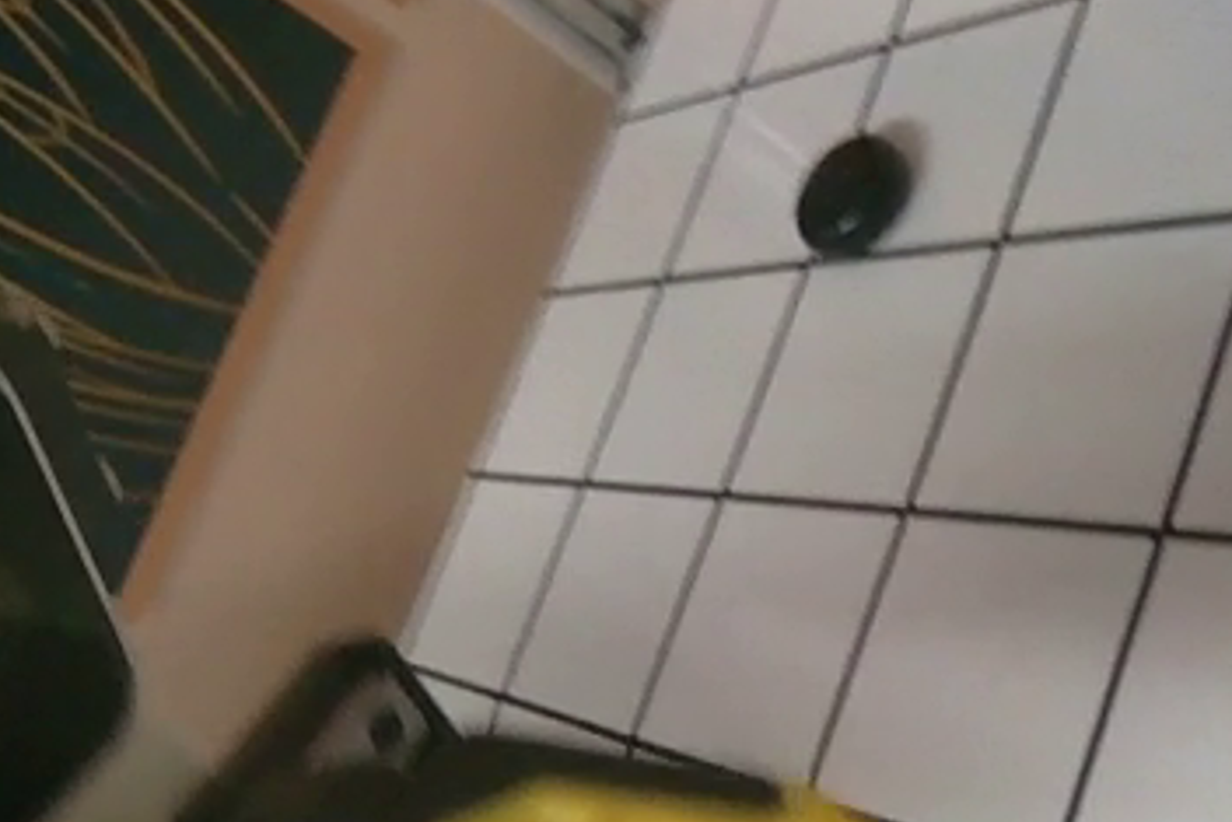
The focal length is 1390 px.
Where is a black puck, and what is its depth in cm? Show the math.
Pixel: (855, 197)
Edges: (812, 251), (892, 145)
Span in the image = sqrt((892 - 812)**2 + (251 - 145)**2) = 133 px
True span ~ 4.9 cm
Depth = focal length * true span / span in the image = 1390 * 4.9 / 133 = 51.2 cm
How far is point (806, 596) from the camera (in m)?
0.479
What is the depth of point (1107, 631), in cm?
38.5
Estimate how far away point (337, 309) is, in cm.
72.3
